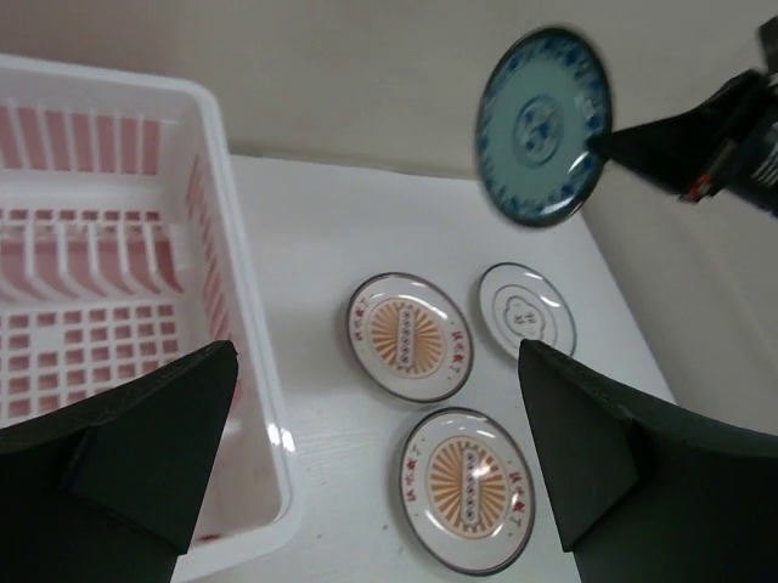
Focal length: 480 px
With respect to the fingertips, the blue-patterned plate seen at (547, 94) shows up on the right side of the frame.
The vertical direction in the picture that takes the pink dish rack seen at (128, 270) to the blue-patterned plate seen at (547, 94) is up.
In the image, the sideways direction away from the pink dish rack seen at (128, 270) for the gripper is right.
